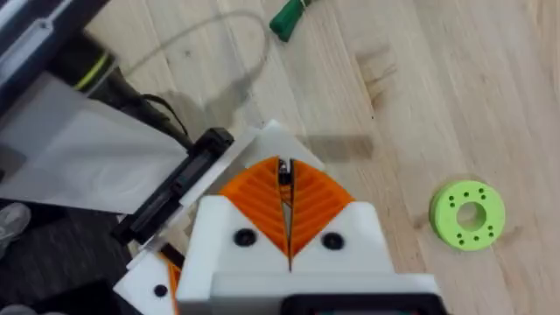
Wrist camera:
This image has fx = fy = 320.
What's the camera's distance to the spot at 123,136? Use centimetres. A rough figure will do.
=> About 17 cm.
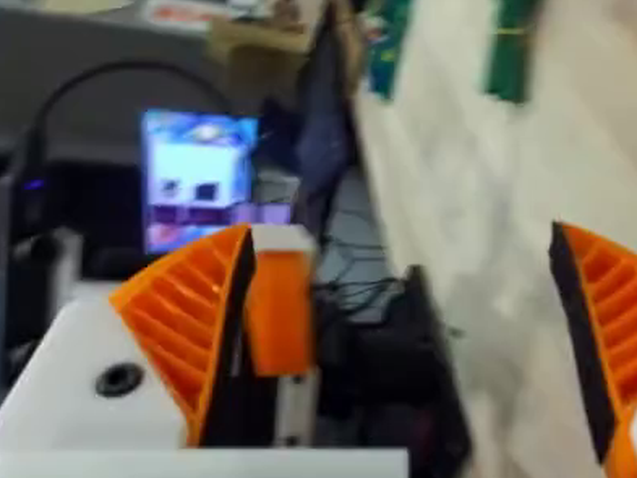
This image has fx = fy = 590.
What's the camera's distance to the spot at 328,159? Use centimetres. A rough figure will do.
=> About 113 cm.
